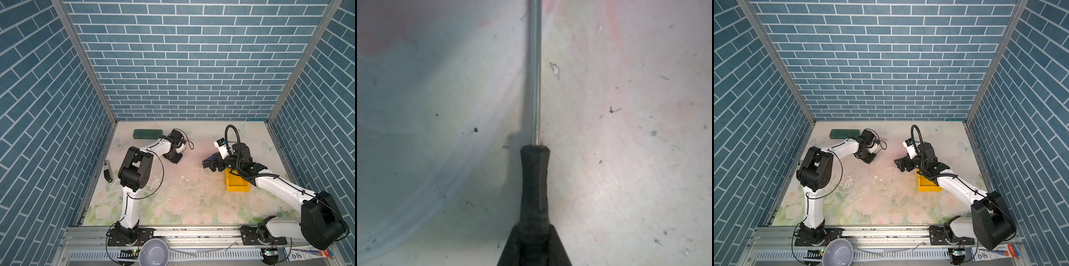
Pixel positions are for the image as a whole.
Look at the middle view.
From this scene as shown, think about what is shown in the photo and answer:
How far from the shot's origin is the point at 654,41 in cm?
7.8

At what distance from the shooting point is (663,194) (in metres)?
0.088

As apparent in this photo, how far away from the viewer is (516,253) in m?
0.063

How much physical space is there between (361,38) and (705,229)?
22.1 centimetres

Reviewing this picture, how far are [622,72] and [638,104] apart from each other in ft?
0.059

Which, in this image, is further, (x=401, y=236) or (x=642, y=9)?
(x=401, y=236)

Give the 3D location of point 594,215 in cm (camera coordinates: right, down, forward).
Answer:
(3.7, 4.8, 9.1)

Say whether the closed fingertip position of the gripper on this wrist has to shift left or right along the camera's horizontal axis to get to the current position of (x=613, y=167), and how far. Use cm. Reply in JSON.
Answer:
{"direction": "right", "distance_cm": 4.7}

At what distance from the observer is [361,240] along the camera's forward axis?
9.7cm

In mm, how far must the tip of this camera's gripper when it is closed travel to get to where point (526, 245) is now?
19

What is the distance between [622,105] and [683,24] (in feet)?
0.144

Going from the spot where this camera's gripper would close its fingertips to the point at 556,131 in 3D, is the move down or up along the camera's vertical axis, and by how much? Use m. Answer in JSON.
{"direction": "up", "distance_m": 0.057}

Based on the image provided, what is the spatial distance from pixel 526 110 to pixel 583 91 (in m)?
0.032

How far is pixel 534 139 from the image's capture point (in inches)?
3.31

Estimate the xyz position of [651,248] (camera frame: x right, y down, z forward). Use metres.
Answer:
(0.076, 0.070, 0.093)

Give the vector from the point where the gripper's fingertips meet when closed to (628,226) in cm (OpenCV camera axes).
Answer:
(6.1, -0.1, 0.1)

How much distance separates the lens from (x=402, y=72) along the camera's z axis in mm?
81

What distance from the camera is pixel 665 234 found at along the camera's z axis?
9.2 cm

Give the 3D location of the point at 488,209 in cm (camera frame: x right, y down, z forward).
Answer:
(-2.9, 4.5, 9.1)

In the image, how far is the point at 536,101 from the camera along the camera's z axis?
0.269 feet

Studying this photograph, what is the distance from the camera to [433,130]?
0.085 metres

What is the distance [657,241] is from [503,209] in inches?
3.97
